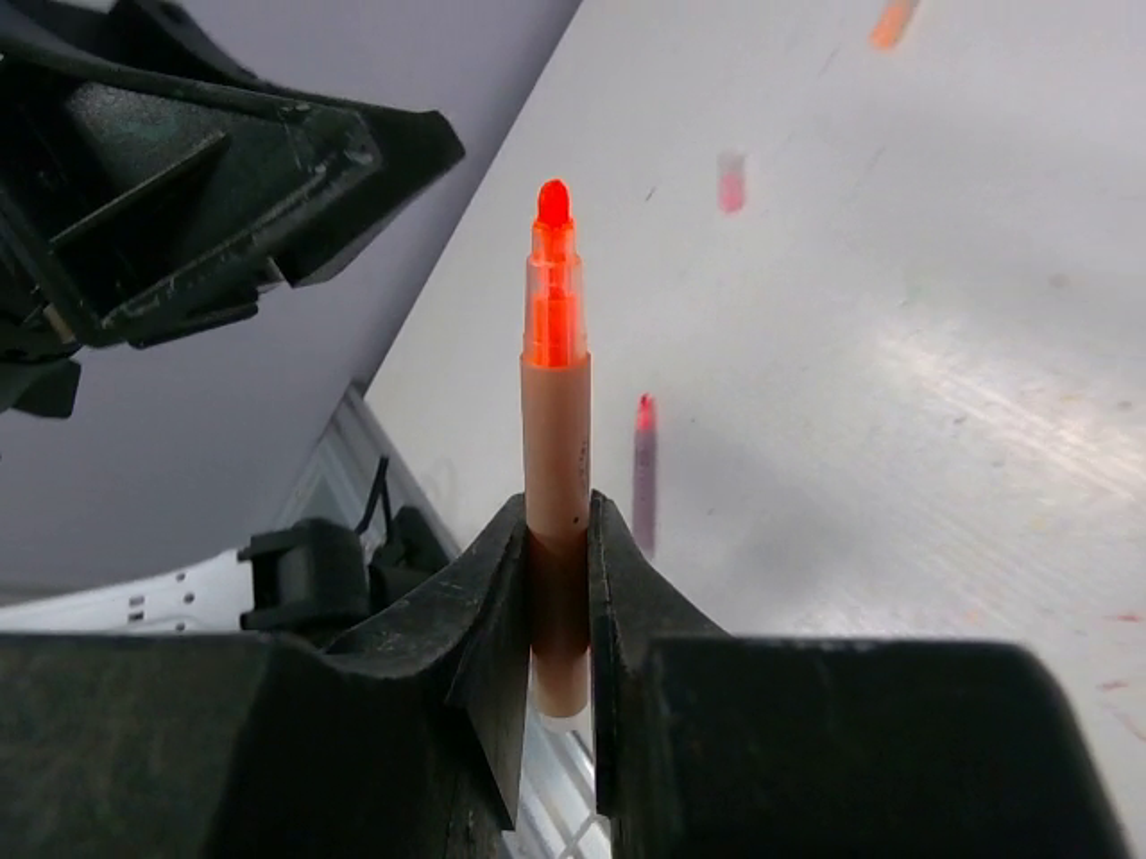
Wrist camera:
<question>the pen near (555, 349), width</question>
<answer>1.0 cm</answer>
